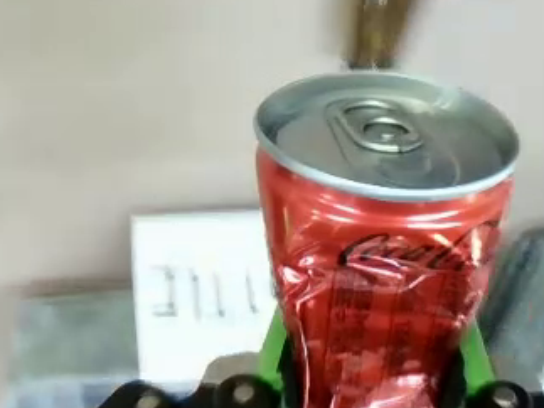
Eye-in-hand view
Q1. Is the spot at pixel (369, 257) in excess of 160 millimeters from the lens? Write 1 for yes and 0 for no.
A1. 0

Q2. Tell me how far into the scene the spot at pixel (394, 132) sits, measured from the camera.
A2. 116 millimeters

Q3. Does the spot at pixel (337, 204) appear closer to the camera than the spot at pixel (229, 7) in this picture? Write 1 for yes and 0 for no.
A3. 1

